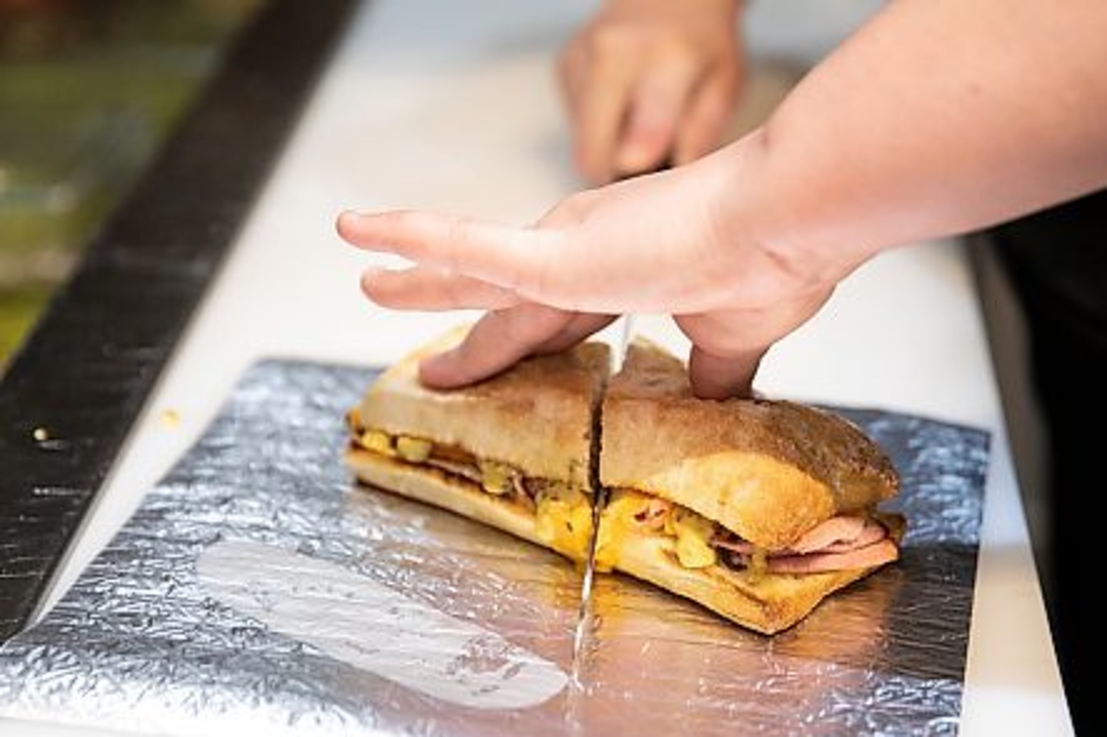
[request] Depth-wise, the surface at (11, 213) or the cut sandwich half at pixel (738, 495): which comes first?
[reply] cut sandwich half at pixel (738, 495)
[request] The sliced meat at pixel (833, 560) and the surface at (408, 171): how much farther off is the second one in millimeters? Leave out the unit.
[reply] 347
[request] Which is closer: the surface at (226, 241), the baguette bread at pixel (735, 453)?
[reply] baguette bread at pixel (735, 453)
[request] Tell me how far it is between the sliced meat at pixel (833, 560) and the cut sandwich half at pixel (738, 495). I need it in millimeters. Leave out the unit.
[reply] 44
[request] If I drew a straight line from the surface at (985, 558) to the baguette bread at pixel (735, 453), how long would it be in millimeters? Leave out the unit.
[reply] 110
